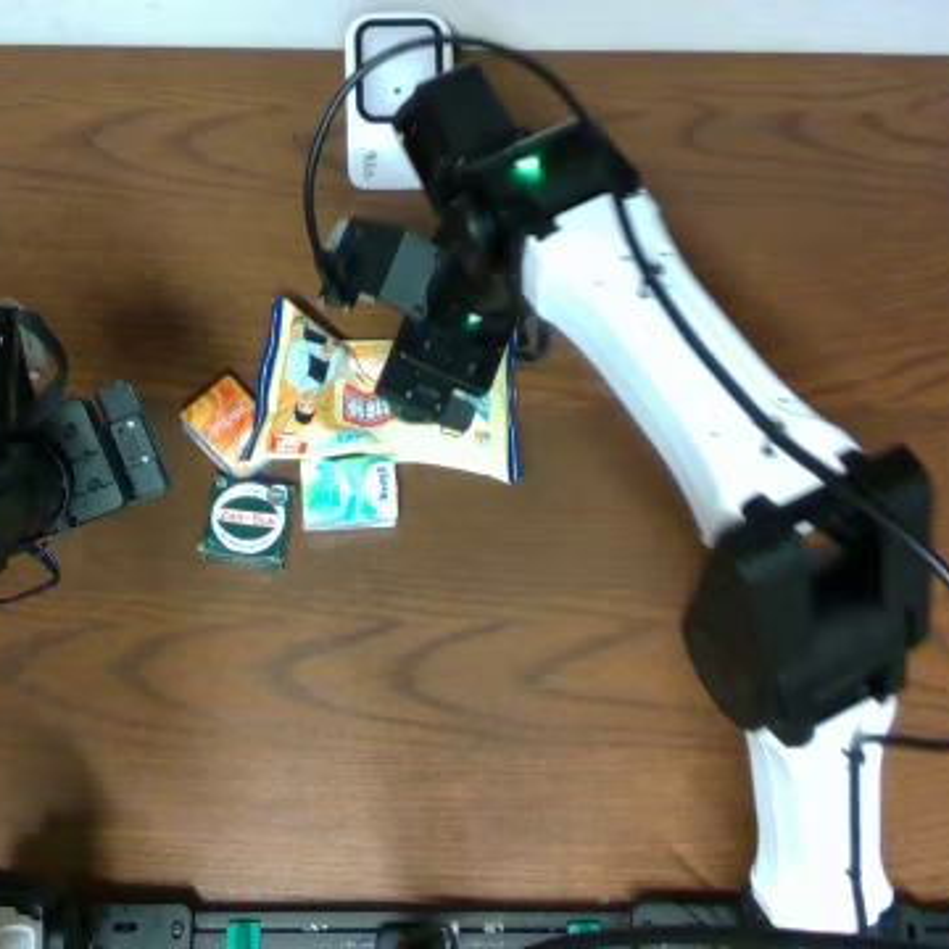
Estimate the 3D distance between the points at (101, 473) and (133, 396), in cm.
4.8
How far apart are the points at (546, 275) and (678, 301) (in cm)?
6.5
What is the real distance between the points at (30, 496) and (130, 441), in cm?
8.1
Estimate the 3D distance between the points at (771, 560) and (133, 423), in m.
0.346
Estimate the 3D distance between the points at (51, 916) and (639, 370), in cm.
44.9
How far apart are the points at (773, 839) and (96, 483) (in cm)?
41.3
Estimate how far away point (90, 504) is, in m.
0.651
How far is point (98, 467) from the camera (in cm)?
64.7
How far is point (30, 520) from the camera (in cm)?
60.2
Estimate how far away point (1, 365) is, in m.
0.554
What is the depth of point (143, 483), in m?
0.665
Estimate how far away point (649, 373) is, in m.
0.537
